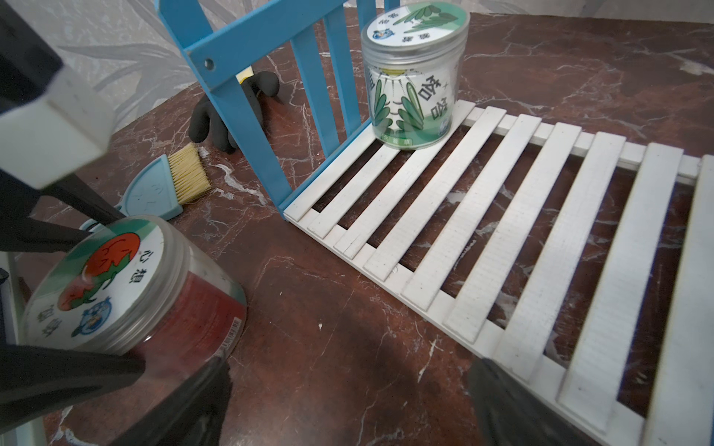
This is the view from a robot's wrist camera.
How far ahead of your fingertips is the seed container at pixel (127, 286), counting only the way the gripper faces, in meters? About 0.041 meters.
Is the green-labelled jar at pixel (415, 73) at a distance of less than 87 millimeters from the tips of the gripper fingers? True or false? False.
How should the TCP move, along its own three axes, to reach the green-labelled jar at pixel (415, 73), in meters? 0.049 meters right; 0.099 meters up; 0.157 meters forward.
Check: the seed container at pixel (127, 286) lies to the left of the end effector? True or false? True.
